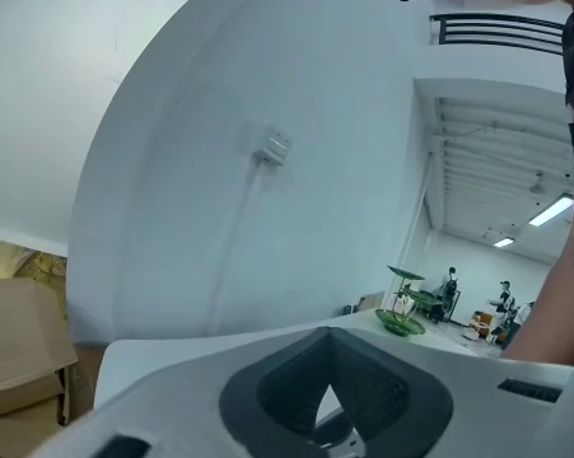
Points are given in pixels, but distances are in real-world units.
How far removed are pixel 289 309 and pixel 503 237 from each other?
565.3 cm

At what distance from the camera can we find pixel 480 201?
2453mm

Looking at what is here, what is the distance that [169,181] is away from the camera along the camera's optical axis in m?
0.391

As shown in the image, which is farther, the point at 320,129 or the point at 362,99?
the point at 362,99

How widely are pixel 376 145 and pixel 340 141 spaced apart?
0.337 meters

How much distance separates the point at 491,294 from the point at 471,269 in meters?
0.950

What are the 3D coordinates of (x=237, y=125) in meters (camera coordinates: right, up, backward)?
(-0.130, 0.255, -0.451)

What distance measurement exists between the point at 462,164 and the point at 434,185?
1.902ft

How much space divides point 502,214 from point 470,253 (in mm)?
2090

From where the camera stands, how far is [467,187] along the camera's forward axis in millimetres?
2334

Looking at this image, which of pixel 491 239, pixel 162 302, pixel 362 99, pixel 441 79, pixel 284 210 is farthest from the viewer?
pixel 491 239

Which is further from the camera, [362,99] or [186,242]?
[362,99]

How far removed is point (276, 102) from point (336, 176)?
37.9 cm

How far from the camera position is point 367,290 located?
1380 mm

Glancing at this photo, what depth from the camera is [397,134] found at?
107.2 centimetres

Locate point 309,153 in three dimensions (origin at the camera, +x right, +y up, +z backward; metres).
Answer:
(0.072, 0.261, -0.631)

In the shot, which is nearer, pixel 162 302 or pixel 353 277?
pixel 162 302

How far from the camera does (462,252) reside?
13.247ft

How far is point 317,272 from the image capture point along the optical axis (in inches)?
33.02

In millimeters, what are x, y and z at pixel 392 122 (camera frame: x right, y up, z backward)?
(628, 675, -984)

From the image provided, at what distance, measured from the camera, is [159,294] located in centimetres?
42.4

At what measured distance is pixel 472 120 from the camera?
1.218 m

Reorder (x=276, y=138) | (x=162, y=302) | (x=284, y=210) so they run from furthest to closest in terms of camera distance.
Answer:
(x=284, y=210)
(x=276, y=138)
(x=162, y=302)
